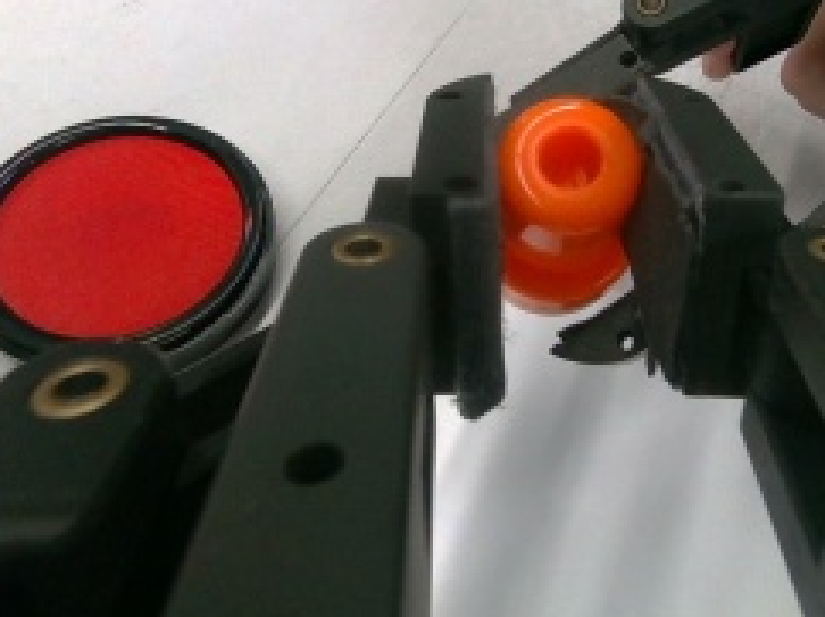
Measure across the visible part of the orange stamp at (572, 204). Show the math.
Physical span ≈ 3.0 cm
Opposite edges: (572, 97), (572, 308)
Span in pixels = 308 − 97 = 211 px
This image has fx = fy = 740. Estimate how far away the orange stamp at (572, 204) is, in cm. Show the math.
Distance = focal length × physical span / span in pixels = 740 × 3.0 / 211 = 10.5 cm
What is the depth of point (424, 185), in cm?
8.3
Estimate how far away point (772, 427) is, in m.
0.078
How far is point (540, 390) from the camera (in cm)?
18.2
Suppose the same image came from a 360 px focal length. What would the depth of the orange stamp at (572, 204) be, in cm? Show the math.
Distance = focal length × physical span / span in pixels = 360 × 3.0 / 211 = 5.1 cm
